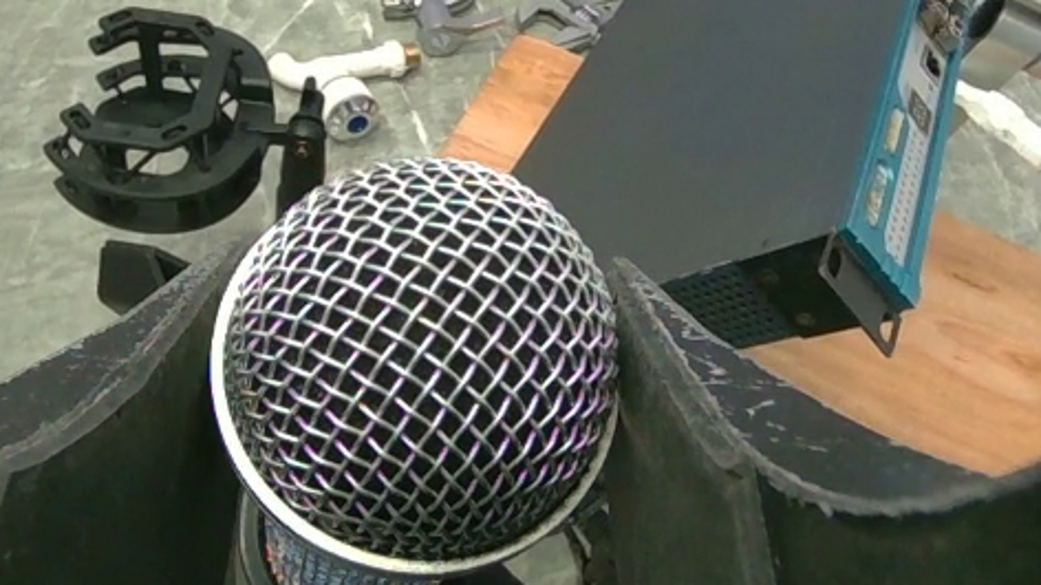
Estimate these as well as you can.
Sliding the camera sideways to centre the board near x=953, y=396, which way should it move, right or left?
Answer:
right
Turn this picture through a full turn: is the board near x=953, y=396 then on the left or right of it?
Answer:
right
